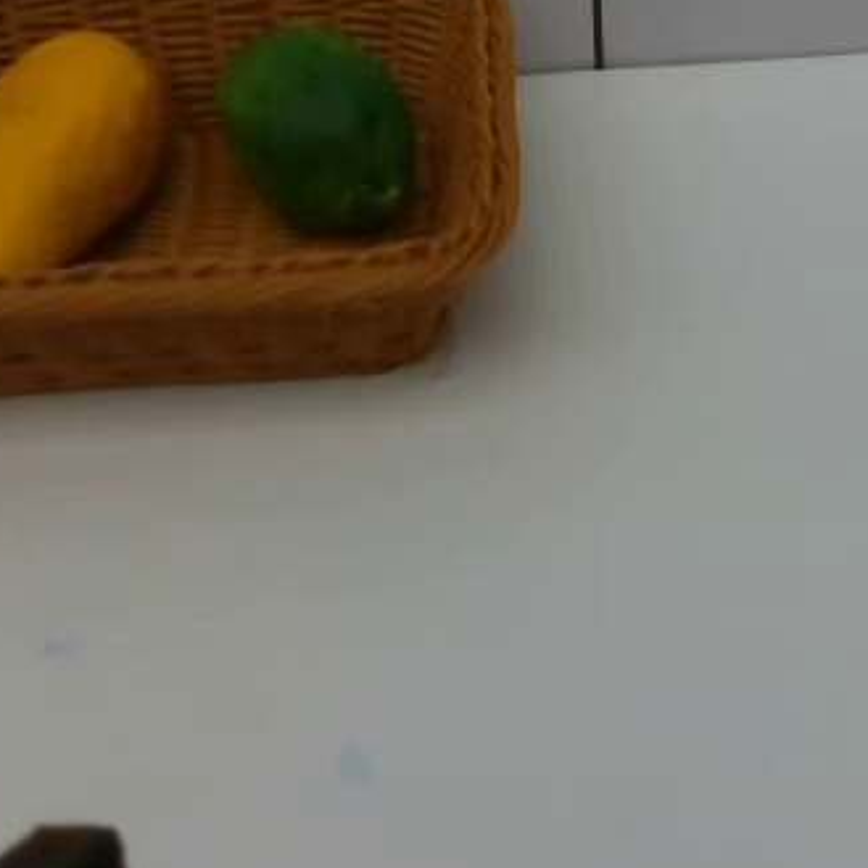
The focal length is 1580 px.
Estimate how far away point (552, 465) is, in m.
0.52
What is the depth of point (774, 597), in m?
0.47
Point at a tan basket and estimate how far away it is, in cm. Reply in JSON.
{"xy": [199, 294], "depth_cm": 48.9}
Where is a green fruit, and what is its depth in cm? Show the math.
Location: (315, 117)
Edges: (273, 32), (371, 228)
Apparent size = sqrt((371 - 273)^2 + (228 - 32)^2) = 219 px
Real size: about 7.6 cm
Depth = focal length * real size / apparent size = 1580 * 7.6 / 219 = 54.8 cm
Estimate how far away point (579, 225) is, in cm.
60.7
